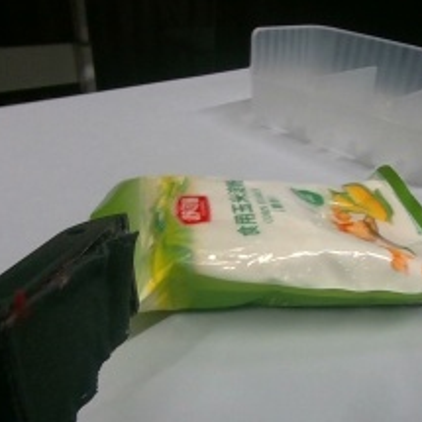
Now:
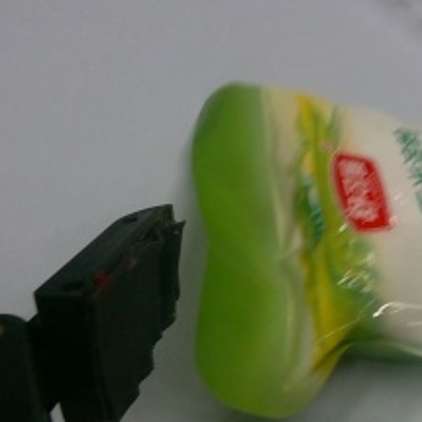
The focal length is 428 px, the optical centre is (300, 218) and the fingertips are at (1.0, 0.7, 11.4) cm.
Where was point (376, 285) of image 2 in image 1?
[190, 244]
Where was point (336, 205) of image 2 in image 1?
[174, 216]
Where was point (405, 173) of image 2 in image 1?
[226, 198]
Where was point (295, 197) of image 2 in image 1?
[151, 221]
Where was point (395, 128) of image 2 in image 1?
[225, 180]
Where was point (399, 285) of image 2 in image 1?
[207, 243]
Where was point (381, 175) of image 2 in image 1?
[209, 201]
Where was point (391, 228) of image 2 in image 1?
[209, 221]
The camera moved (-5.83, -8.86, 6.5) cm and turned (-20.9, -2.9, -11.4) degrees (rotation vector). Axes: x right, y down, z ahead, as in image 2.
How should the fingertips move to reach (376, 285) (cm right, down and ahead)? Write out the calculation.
Same point in image 1: (190, 244)
Lens distortion: small
Corrected for the turn = (190, 244) rotated by (20.9, 2.9, 11.4) degrees = (221, 64)
Disparity in y = 64 − 285 = -221 px
Pixels from centre = 64 − 218 = -154 px
Depth = (focal length × move down − pixels from centre × move ahead) / disparity = (428 × (-8.86) − (-154) × 6.5) / (-221) = (-3792.08 − (-1001)) / (-221) = -2791.08 / (-221) = 12.6 cm
Right of the camera = (x − centre x) × depth / focal length = (376 − 300) × 12.6 / 428 = 2.2 cm
Down from the camera = (y − centre y) × depth / focal length = (285 − 218) × 12.6 / 428 = 2.0 cm
From the fingertips = (right, down, depth) − fingertips = (2.2, 2.0, 12.6) − (1.0, 0.7, 11.4) = (1.2, 1.3, 1.2) cm
Between the fingers? maybe
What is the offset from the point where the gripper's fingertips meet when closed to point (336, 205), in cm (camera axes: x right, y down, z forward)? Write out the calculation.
Same point in image 1: (174, 216)
Lens distortion: small
Corrected for the turn = (174, 216) rotated by (20.9, 2.9, 11.4) degrees = (207, 29)
Disparity in y = 29 − 205 = -176 px
Pixels from centre = 29 − 218 = -189 px
Depth = (focal length × move down − pixels from centre × move ahead) / disparity = (428 × (-8.86) − (-189) × 6.5) / (-176) = (-3792.08 − (-1228.5)) / (-176) = -2563.58 / (-176) = 14.6 cm
Right of the camera = (x − centre x) × depth / focal length = (336 − 300) × 14.6 / 428 = 1.2 cm
Down from the camera = (y − centre y) × depth / focal length = (205 − 218) × 14.6 / 428 = -0.4 cm
From the fingertips = (right, down, depth) − fingertips = (1.2, -0.4, 14.6) − (1.0, 0.7, 11.4) = (0.2, -1.1, 3.2) cm
Between the fingers? no
